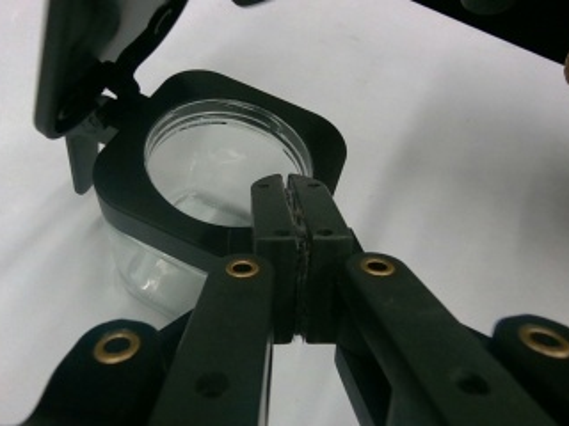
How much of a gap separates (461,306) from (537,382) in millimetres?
176

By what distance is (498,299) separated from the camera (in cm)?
22.6

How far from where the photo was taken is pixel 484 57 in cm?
38.1

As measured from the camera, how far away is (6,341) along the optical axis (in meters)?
0.154

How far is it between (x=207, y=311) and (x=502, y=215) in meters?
0.255

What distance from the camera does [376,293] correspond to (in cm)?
6.9

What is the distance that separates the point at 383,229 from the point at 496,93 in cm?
20.6

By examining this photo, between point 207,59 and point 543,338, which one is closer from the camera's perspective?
point 543,338

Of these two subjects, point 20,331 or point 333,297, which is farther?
point 20,331

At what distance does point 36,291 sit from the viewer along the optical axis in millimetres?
167

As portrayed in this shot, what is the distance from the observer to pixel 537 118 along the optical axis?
0.342m

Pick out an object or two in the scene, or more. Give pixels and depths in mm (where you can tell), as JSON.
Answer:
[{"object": "clear container", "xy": [224, 164]}, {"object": "black collar", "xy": [150, 189], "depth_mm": 115}]

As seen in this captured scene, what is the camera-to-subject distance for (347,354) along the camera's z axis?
3.16 inches

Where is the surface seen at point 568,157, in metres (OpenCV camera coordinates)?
(0.224, -0.044, 0.320)

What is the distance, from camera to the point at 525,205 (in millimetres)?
276

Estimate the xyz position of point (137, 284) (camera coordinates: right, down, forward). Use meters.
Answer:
(-0.068, 0.033, 0.175)

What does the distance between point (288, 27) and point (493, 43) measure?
21.7cm

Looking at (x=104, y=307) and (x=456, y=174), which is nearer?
(x=104, y=307)
